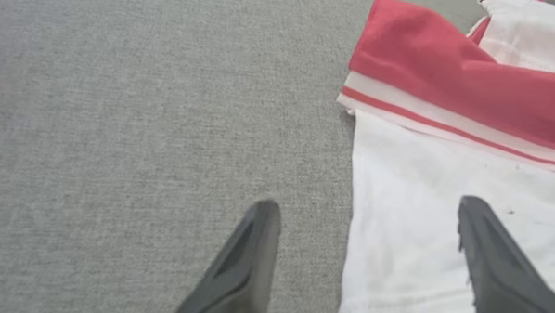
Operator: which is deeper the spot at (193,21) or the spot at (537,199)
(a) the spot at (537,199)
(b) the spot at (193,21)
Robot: b
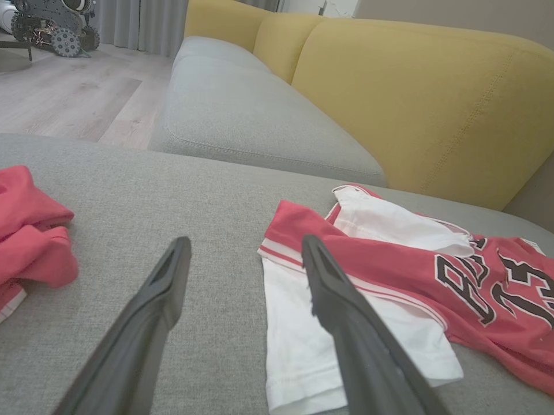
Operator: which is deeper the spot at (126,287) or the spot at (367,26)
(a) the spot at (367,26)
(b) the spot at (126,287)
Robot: a
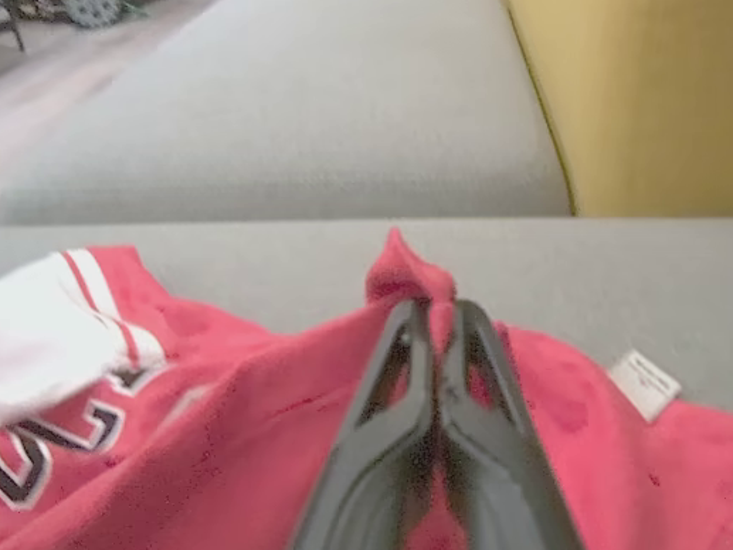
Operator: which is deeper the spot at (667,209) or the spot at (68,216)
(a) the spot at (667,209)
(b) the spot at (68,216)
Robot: b
